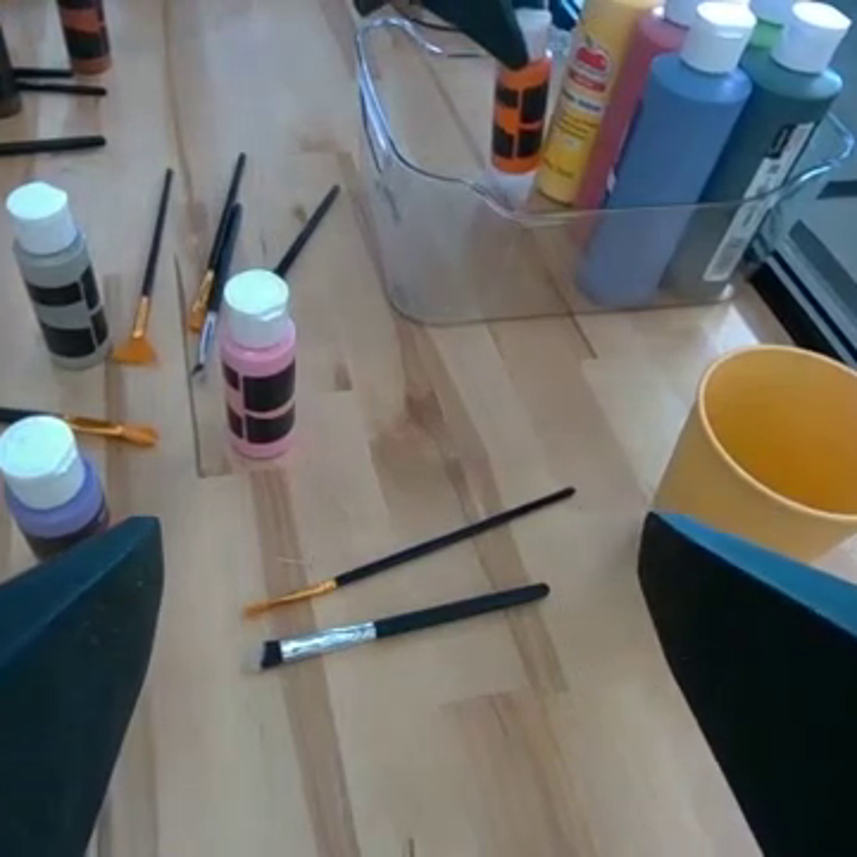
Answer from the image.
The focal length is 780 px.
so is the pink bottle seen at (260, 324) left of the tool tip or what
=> yes
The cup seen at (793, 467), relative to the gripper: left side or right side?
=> For the cup seen at (793, 467), it's right.
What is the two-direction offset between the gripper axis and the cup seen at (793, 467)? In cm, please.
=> The in-plane displacement from the gripper axis to the cup seen at (793, 467) amounts to 18.2 cm to the right and 7.9 cm down.
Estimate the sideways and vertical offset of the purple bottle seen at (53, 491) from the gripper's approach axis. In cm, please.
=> Move the gripper 11.3 cm to the left and 6.1 cm down.
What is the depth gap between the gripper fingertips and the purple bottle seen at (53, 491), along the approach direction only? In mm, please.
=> I'd say 147 mm.
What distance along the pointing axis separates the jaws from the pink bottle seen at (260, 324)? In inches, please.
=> 8.5 in more.
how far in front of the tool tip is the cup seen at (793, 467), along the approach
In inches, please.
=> About 8.2 in.
